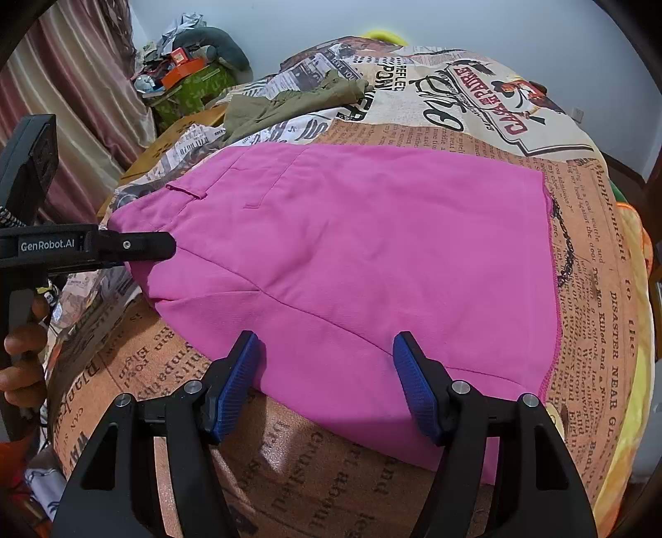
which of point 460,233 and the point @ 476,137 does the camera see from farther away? The point @ 476,137.
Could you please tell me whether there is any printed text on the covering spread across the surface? Yes, the covering has newspaper-style text printed on it.
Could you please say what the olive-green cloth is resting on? The newspaper-print covering
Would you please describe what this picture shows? A pink piece of fabric lies on a newspaper-print covering, with black gripper fingers with blue pads in front of it, a hand at the left edge, and an olive-green cloth and a pile of items behind.
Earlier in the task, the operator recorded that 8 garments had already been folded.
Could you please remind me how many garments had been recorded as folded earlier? 8 garments
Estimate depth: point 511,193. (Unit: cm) About 17 centimetres.
